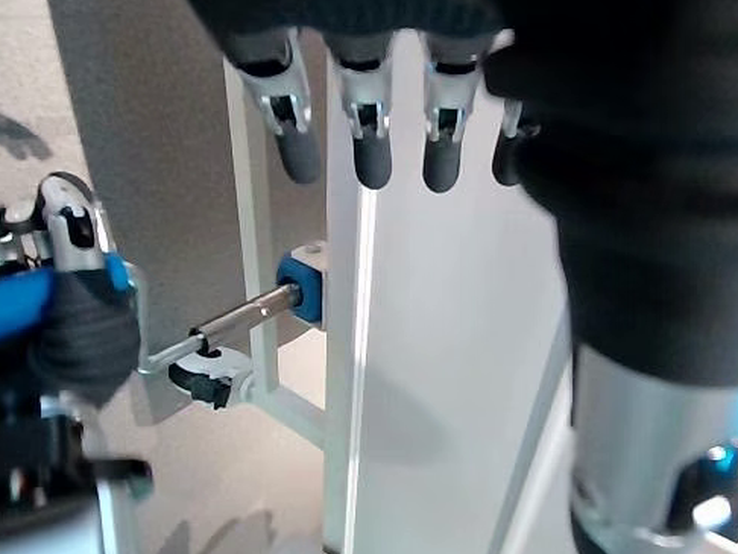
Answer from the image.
The distance from the camera to point (x=374, y=125) is 6.5 inches.
The vector from point (x=236, y=47) to point (x=35, y=474) has a length of 6.1 inches.
Point (x=119, y=18) sits 22.9 inches from the camera.
Comparing point (x=362, y=355) with point (x=75, y=542), the object at greater depth is point (x=362, y=355).
Of the pair point (x=236, y=47) and point (x=35, y=474), the one farther out is point (x=35, y=474).
Point (x=260, y=386) lies at roughly 27.6 inches from the camera.
Between point (x=75, y=542) and point (x=374, y=125), the distance is 6.8 inches.
